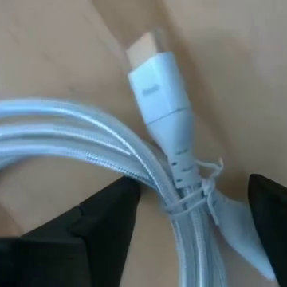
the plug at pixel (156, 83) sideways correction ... left by 15 mm
